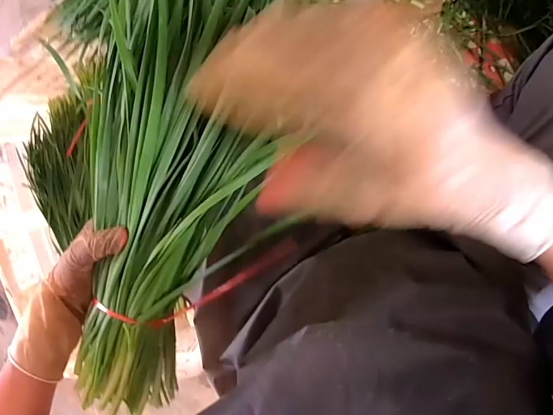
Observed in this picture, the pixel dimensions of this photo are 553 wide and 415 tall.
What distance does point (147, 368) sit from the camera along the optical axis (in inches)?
12.43

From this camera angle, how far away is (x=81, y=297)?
314 mm

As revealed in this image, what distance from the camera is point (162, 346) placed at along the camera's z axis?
1.083ft

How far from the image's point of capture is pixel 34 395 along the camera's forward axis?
0.934ft

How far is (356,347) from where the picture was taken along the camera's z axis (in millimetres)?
245

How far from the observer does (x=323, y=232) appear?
1.479 ft

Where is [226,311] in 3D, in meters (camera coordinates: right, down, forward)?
(-0.061, 0.129, 0.460)

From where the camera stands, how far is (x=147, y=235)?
0.949ft

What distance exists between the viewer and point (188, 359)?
0.58 m

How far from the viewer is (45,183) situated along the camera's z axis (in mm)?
782
